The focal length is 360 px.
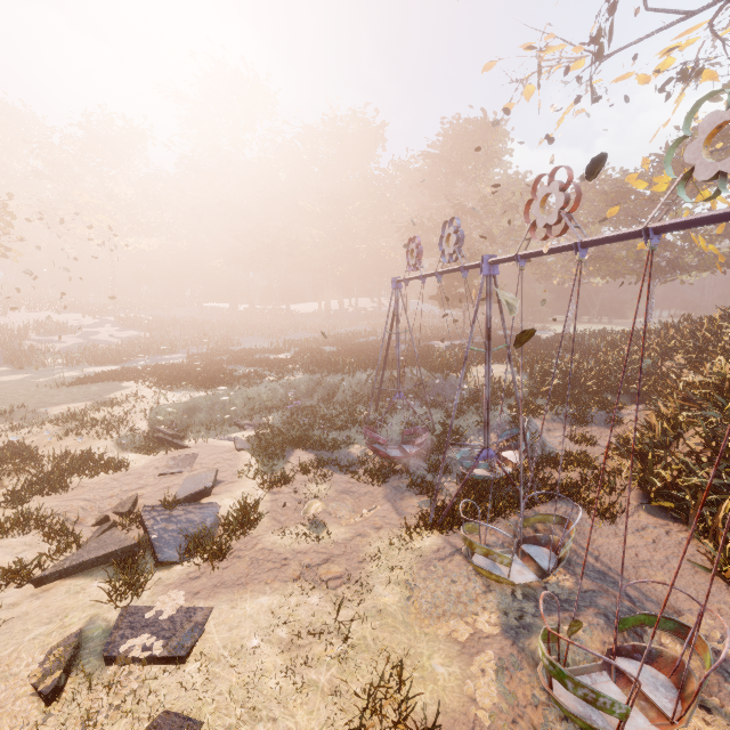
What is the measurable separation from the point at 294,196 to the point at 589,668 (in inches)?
2375

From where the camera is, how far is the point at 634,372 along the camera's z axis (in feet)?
63.0

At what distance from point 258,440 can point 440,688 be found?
1024 centimetres

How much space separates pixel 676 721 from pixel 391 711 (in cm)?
346

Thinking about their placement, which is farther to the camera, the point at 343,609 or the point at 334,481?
the point at 334,481

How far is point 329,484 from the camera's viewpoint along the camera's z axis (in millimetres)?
11062

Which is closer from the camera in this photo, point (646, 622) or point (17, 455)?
point (646, 622)

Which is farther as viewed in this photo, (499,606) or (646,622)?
(499,606)

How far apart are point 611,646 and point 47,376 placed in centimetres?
3364

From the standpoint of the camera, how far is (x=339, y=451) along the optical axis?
1341cm

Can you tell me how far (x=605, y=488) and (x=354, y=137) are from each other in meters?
69.9

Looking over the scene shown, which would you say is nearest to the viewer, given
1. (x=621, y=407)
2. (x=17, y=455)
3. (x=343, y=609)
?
(x=343, y=609)

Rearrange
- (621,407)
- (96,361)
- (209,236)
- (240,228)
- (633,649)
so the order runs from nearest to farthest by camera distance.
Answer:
(633,649) < (621,407) < (96,361) < (240,228) < (209,236)

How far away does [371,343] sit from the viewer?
1469 inches

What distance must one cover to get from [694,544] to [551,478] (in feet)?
10.5

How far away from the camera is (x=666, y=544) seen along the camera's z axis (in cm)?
780

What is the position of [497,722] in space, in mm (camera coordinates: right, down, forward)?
(1712, 4608, 4703)

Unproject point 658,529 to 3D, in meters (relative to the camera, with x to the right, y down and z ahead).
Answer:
(6.67, 3.74, 8.29)

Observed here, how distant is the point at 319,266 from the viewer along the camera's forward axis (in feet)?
212

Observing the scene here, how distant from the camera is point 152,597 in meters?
6.93

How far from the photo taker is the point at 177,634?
5.96m

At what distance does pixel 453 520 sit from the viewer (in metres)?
8.55

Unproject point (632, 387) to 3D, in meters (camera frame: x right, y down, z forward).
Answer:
(12.94, 1.08, 17.66)
